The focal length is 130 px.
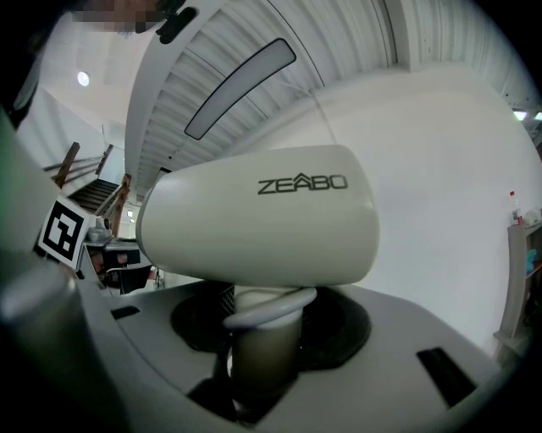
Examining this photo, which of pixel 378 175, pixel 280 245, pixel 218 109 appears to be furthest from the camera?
pixel 218 109

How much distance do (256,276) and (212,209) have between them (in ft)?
0.139

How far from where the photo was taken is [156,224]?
0.219ft

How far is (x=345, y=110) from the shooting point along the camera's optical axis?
73.9cm

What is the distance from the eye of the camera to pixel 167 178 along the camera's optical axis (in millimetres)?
81

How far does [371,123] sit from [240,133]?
1521 mm

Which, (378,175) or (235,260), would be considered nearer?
(235,260)

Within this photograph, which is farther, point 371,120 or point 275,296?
point 371,120

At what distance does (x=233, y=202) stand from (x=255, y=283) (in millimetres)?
49

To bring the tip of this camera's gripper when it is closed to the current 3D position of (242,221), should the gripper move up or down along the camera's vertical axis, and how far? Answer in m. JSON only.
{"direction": "up", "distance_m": 0.050}

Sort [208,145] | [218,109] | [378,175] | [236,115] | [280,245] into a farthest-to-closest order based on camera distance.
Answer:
1. [208,145]
2. [236,115]
3. [218,109]
4. [378,175]
5. [280,245]

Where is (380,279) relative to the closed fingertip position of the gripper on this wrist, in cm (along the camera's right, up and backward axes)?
(54.0, -26.7, -37.0)

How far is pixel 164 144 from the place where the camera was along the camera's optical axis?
1506 millimetres

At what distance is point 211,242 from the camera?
0.197ft

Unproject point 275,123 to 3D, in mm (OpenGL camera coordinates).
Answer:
(39, 960, -1194)

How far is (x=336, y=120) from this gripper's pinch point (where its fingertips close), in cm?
112.3

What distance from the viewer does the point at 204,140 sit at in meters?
1.603

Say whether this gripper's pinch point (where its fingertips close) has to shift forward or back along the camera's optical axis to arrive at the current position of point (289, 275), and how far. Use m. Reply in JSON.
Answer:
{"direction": "back", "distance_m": 0.046}

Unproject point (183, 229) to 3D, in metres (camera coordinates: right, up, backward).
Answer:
(-0.049, -0.008, -0.063)

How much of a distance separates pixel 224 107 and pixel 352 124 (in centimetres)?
100.2

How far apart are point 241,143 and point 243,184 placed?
1766mm

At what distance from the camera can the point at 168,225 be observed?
0.212 ft

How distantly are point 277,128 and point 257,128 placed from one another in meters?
0.368

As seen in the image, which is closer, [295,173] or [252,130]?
[295,173]

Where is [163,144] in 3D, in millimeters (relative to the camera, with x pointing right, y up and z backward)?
(-1686, 1098, -1499)

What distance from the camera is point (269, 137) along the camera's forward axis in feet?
3.935

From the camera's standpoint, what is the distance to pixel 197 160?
2.006 meters
